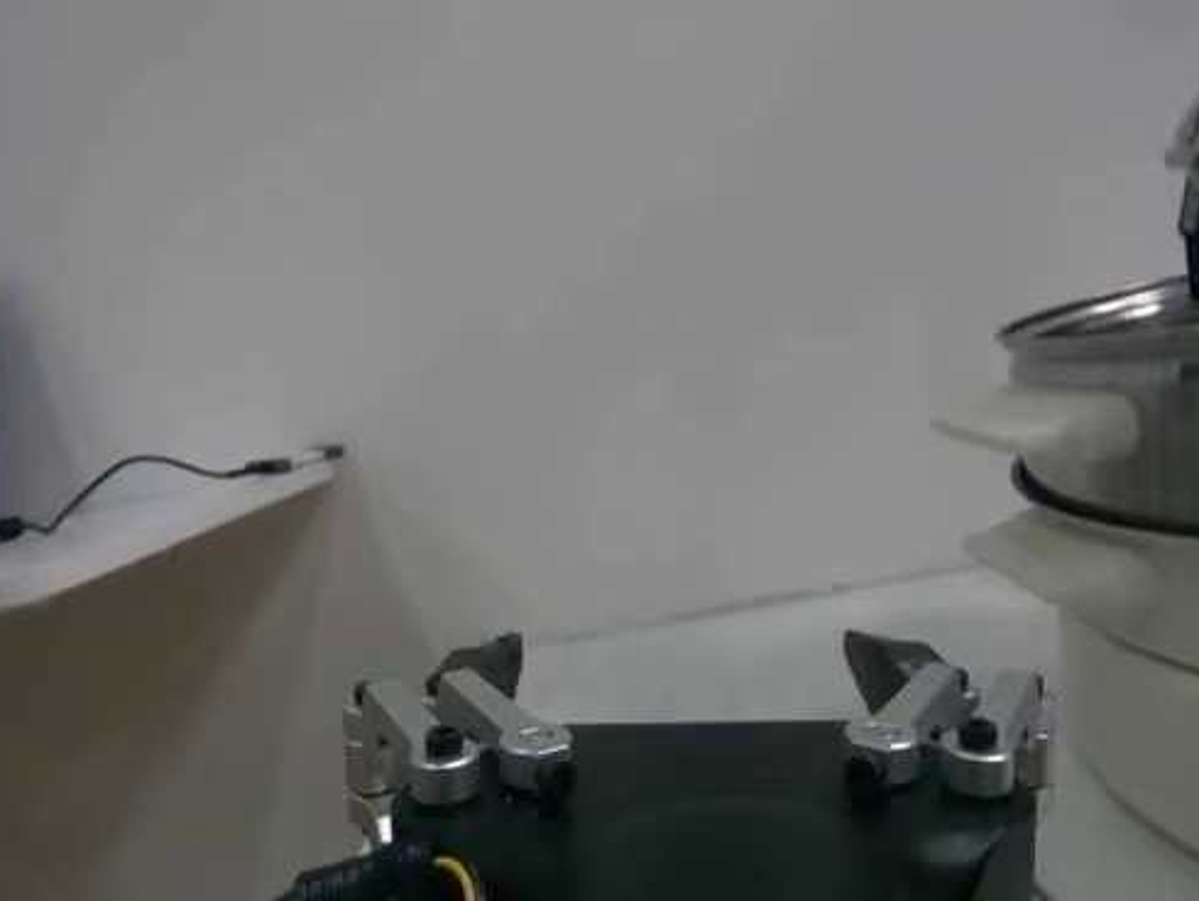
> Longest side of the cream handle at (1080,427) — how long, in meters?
0.078 m end to end.
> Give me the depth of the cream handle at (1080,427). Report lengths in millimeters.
It's 290 mm away.
